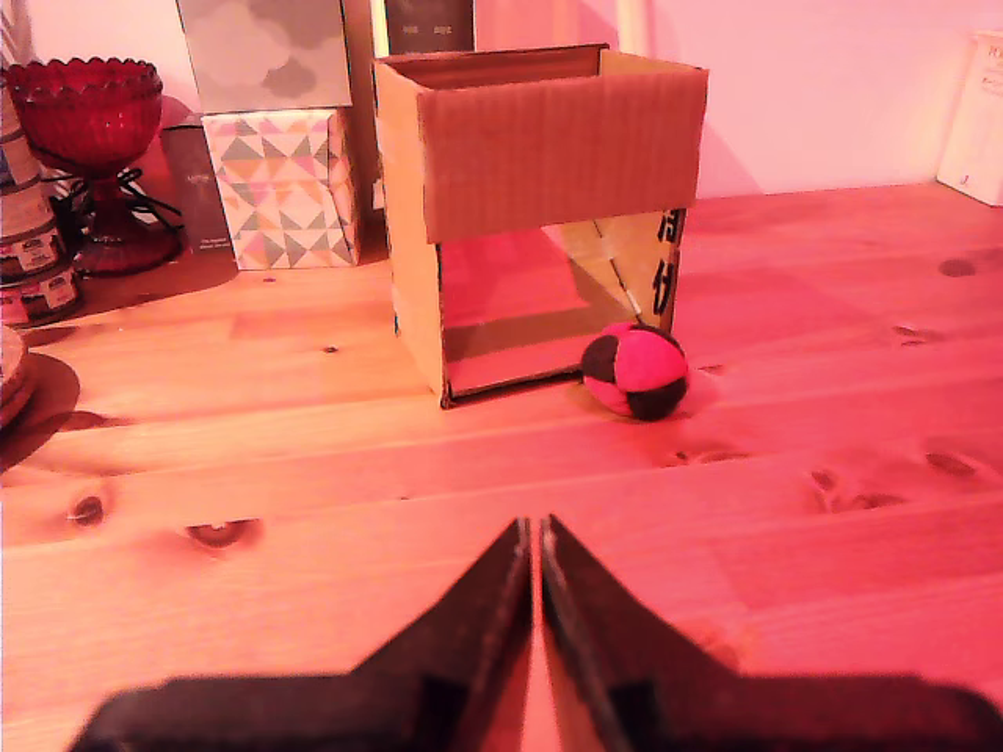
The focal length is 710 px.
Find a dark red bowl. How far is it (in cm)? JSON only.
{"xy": [99, 113], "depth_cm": 50.8}
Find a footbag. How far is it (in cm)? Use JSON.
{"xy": [633, 370], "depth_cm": 38.3}
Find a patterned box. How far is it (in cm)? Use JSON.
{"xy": [287, 188], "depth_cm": 56.4}
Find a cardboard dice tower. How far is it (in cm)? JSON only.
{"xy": [555, 152], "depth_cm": 35.5}
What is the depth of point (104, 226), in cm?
57.5
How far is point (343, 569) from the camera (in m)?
0.310
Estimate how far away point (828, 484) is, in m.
0.349
